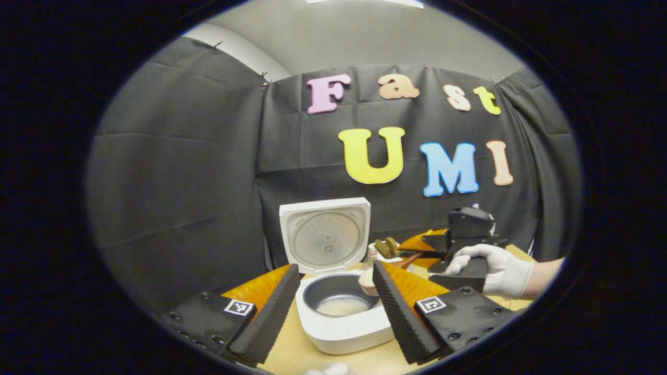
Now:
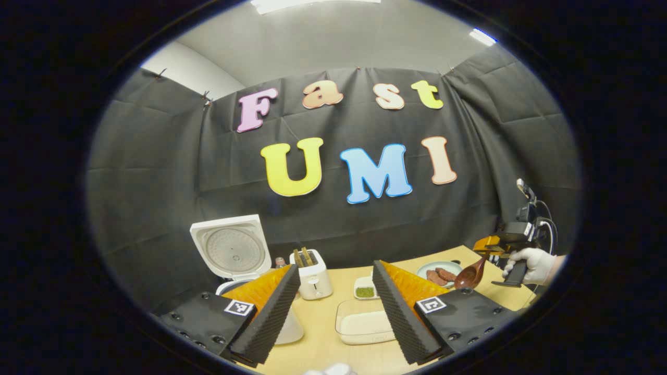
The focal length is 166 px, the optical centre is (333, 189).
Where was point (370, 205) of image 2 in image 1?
[442, 199]
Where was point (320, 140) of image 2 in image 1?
[402, 131]
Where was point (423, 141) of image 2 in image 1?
[487, 144]
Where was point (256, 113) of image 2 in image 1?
[329, 97]
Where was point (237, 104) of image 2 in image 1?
[305, 86]
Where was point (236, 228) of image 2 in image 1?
[342, 213]
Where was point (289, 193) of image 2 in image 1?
[368, 180]
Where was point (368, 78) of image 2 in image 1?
[436, 78]
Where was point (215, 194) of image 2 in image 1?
[279, 176]
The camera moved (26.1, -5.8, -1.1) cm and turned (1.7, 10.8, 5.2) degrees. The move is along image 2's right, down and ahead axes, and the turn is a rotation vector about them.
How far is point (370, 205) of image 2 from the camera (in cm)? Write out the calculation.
In image 1: (442, 199)
Lens distortion: too large to triangulate
Estimated depth ≈ 89.1 cm
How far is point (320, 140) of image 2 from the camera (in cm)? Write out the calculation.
In image 1: (402, 131)
Lens distortion: too large to triangulate
Estimated depth ≈ 90.4 cm
